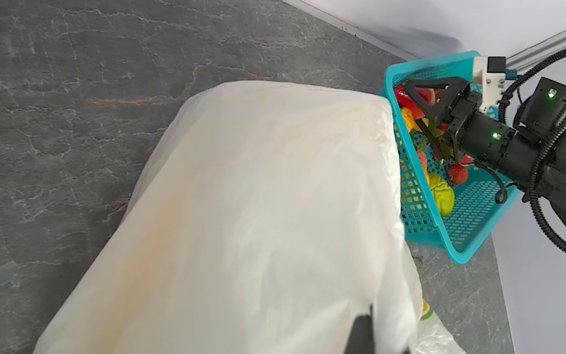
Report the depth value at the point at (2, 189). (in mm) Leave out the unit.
318
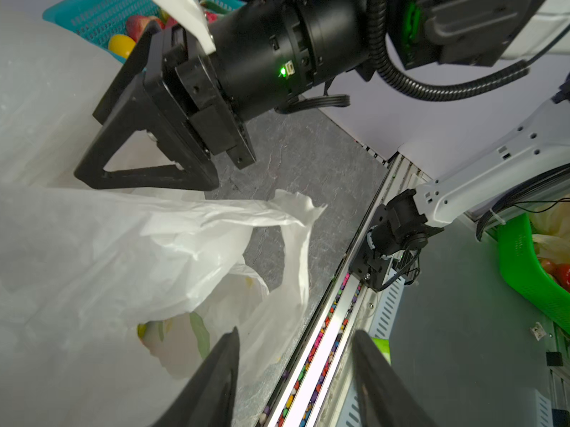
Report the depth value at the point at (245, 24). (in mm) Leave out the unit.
133
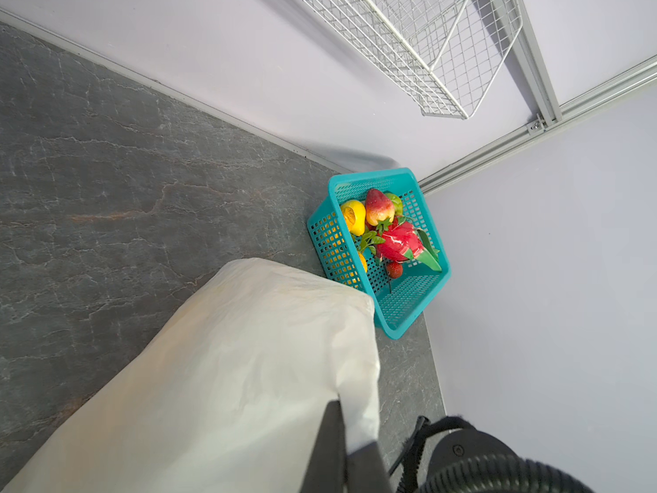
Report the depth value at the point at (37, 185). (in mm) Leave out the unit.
300
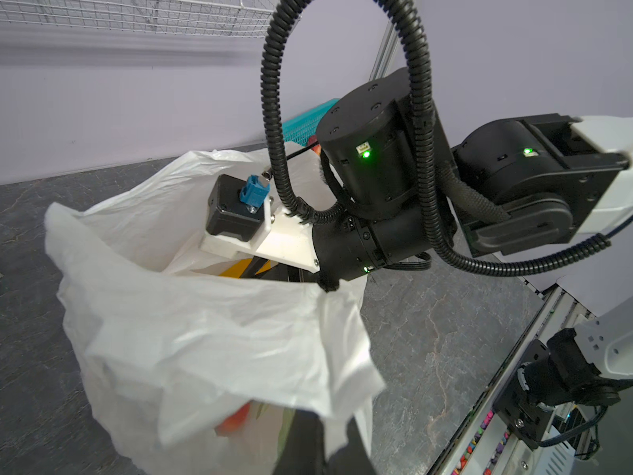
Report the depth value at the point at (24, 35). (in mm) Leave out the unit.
392
